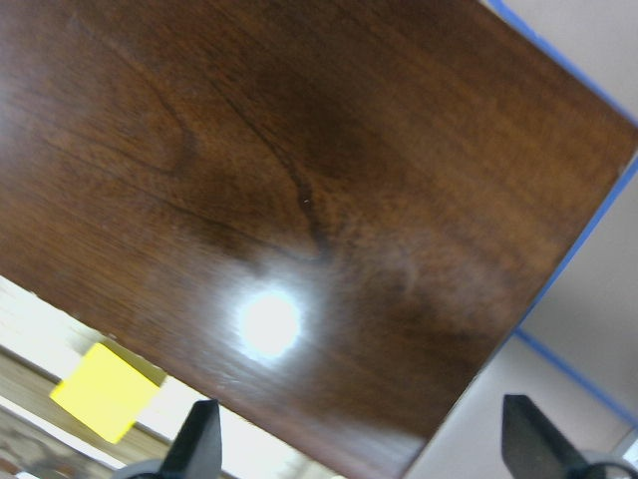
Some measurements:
How far away does point (x=394, y=249) sit from the point where this was shot?
Answer:
0.213 meters
how far is it point (x=207, y=357) to point (x=300, y=289)
Answer:
0.054 meters
I need to know if point (x=207, y=357) is closer than 0.1 meters to the camera. Return a boolean.
Answer:
false
Guess how far point (x=349, y=229) is from the lens.
Answer:
0.211 meters
Could you check which is nearer to the camera, point (x=224, y=429) or point (x=300, y=289)?
Answer:
point (x=300, y=289)
